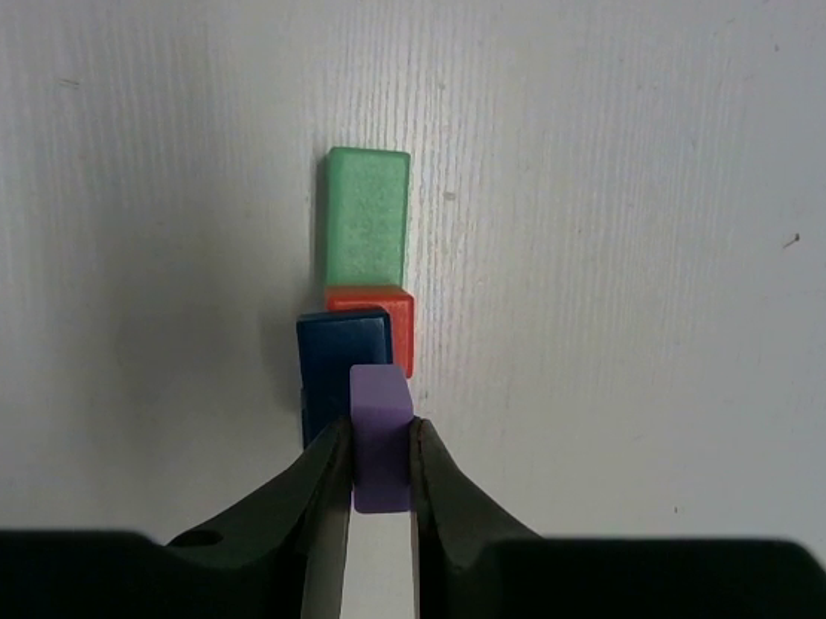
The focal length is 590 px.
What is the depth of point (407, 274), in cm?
25.7
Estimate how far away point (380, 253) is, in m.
0.225
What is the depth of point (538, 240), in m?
0.263
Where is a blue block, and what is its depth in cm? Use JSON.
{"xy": [337, 374], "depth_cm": 18.7}
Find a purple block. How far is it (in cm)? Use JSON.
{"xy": [380, 438], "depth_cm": 13.9}
